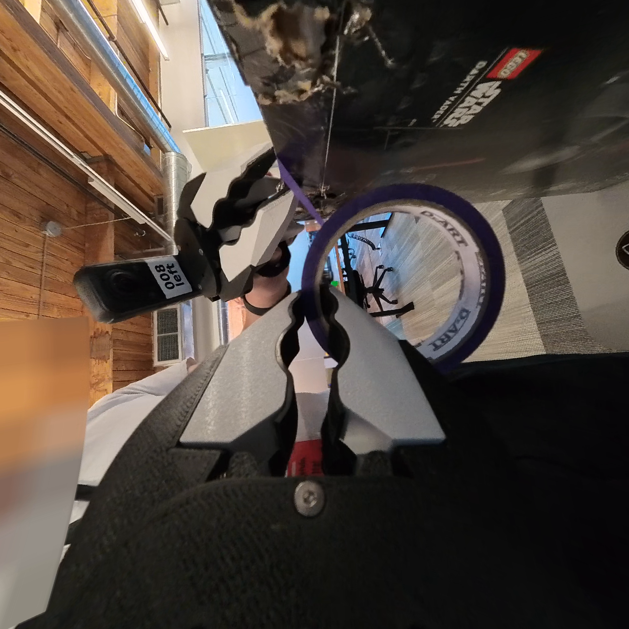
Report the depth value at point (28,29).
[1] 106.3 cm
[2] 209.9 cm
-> 2
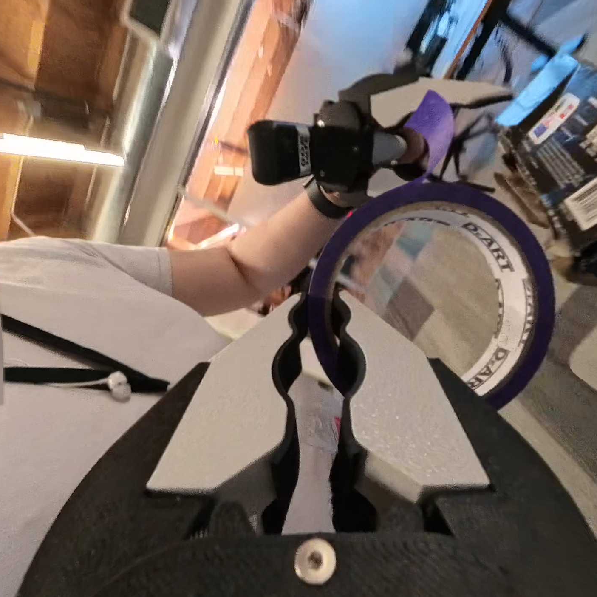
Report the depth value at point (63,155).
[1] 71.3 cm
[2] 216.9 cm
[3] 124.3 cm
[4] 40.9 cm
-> 2
